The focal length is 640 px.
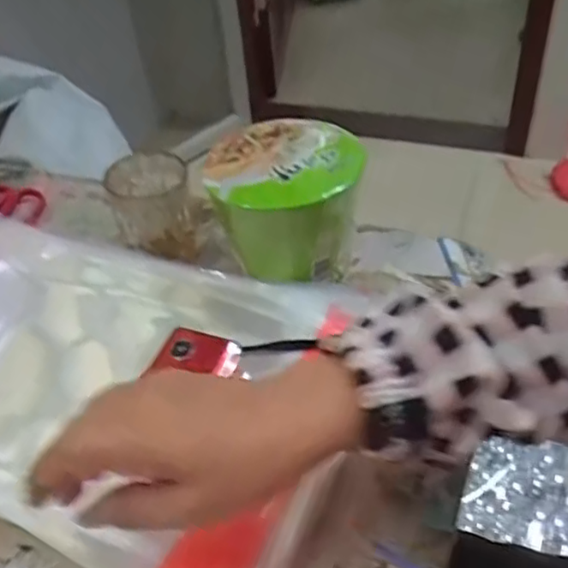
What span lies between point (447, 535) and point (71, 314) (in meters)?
0.368

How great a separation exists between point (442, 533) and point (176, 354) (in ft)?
0.702

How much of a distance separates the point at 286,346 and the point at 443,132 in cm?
228.0

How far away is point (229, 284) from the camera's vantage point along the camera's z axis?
21.37 inches

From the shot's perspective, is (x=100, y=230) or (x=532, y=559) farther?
(x=100, y=230)

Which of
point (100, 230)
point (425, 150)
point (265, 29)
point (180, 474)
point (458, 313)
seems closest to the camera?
point (180, 474)

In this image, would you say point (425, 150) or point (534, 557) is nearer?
point (534, 557)

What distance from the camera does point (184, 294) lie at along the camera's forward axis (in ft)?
1.808

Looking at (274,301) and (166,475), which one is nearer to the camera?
(166,475)

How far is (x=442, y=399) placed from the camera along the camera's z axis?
1.004ft

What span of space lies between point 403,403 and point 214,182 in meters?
0.278

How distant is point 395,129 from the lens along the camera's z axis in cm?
282.0

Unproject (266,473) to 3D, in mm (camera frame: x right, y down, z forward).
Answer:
(-8, 89, 299)

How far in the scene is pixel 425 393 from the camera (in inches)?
12.10

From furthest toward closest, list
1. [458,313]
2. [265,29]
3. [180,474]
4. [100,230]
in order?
[265,29] → [100,230] → [458,313] → [180,474]

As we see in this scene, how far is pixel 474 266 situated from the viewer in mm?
565

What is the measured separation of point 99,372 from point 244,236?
159 millimetres

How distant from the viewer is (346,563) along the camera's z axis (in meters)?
0.383

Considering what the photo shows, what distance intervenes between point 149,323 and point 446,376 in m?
0.326

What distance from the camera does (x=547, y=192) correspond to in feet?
6.753

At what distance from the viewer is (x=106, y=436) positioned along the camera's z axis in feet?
0.948

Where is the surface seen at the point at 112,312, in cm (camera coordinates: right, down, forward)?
(-15.3, 2.5, 57.1)

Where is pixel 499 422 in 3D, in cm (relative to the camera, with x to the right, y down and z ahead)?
(10.5, 6.7, 30.9)
